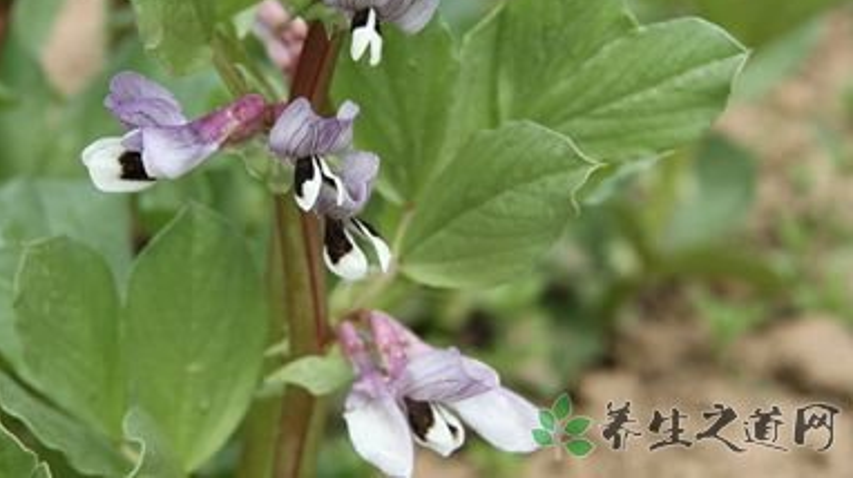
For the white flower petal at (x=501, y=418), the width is 0.9 cm.
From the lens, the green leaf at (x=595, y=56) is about 52.7 cm away.
